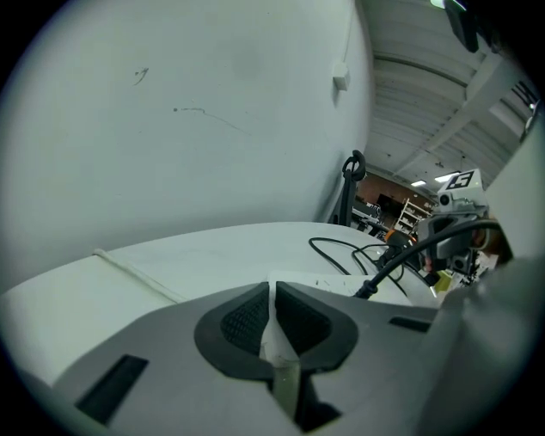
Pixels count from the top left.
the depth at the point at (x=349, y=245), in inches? approx. 12.6 inches
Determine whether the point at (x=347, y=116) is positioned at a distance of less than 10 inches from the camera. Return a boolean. false
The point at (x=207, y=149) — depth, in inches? approx. 7.0 inches
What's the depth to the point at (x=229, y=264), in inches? approx. 6.4 inches
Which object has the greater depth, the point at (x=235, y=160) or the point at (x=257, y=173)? the point at (x=257, y=173)
